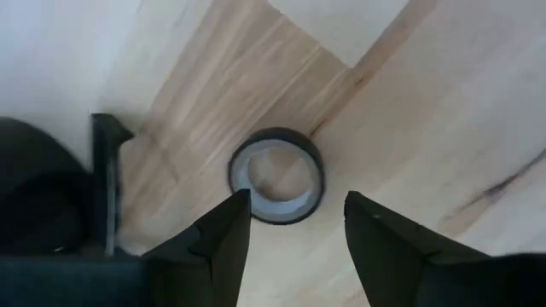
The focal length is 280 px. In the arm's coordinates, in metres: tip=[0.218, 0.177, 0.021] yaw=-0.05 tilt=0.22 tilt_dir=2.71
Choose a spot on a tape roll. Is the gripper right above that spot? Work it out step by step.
Tape roll: pixel (285, 212)
Where the gripper would land: (306, 184)
Gap right in the image: about -0.009 m
Gap up in the image: about -0.012 m
Image right, in the arm's axes = (cos(yaw), sin(yaw)) = (cos(-0.05), sin(-0.05)) = (0.999, -0.050)
Image up, in the arm's axes = (-sin(yaw), cos(yaw)) = (0.050, 0.999)
Move = gap right * image right + gap up * image up = -0.009 * (0.999, -0.050) + (-0.012) * (0.050, 0.999) = (-0.010, -0.012) m
Target = tip + move = (0.218, 0.177) + (-0.010, -0.012) = (0.208, 0.165) m
Distance to move = sqrt((-0.010)^2 + (-0.012)^2) = 0.016 m
Lined up (within 0.02 m)? 0.016 < 0.02, so yes
